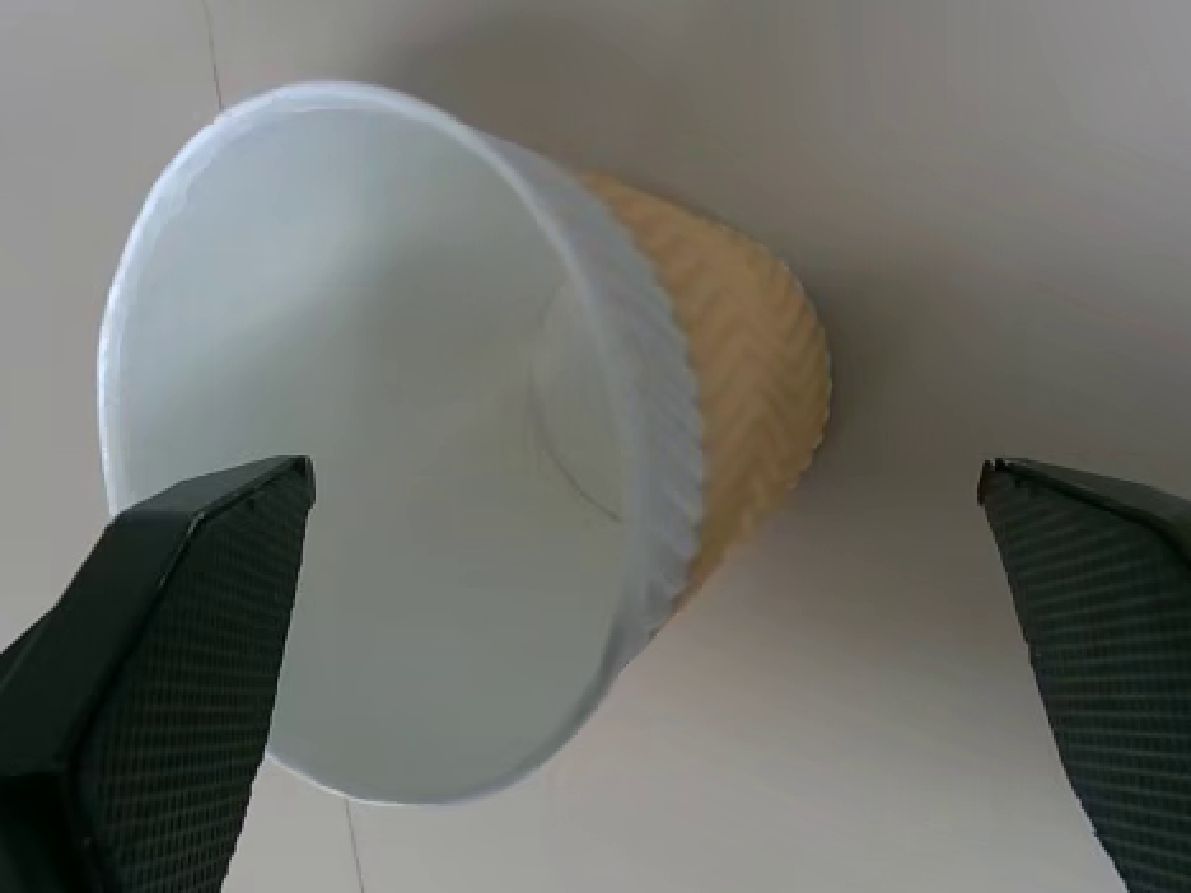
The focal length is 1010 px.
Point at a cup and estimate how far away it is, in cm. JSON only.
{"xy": [464, 436], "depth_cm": 16.5}
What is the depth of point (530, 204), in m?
0.097
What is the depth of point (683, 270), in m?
0.116
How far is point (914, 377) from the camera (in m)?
0.153
